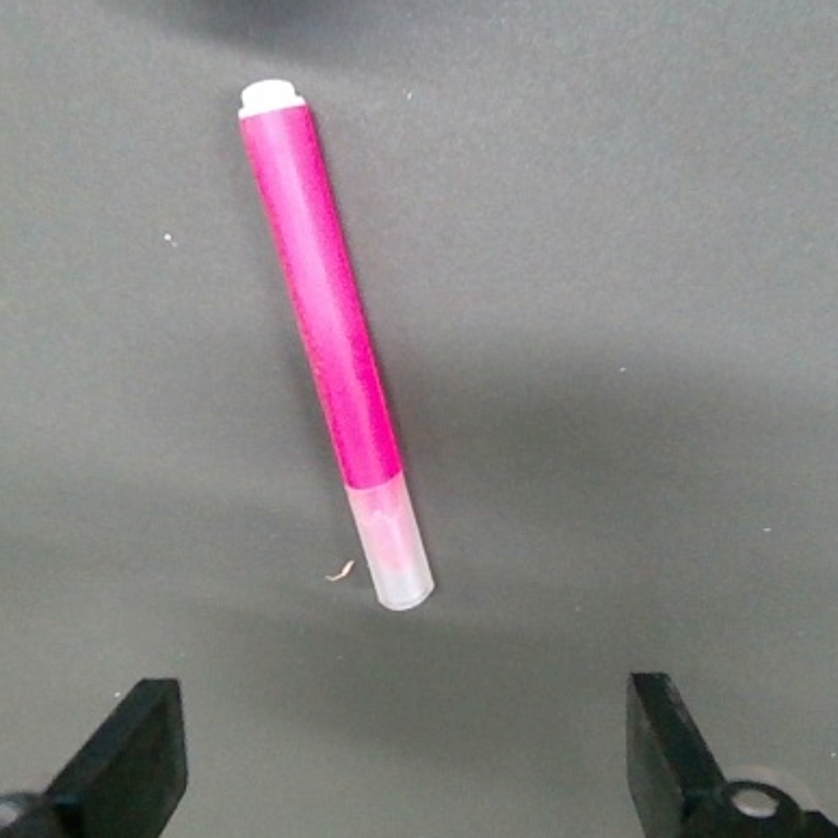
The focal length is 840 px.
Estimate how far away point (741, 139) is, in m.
0.198
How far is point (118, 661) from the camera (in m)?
0.242
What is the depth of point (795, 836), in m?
0.101
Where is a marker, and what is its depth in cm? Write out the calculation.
Location: (330, 325)
Edges: (265, 80), (412, 608)
Size in the image = sqrt((412 - 265)^2 + (608 - 80)^2) = 548 px
Actual size ≈ 13.4 cm
Distance from the camera = focal length * actual size / size in the image = 840 * 13.4 / 548 = 20.5 cm
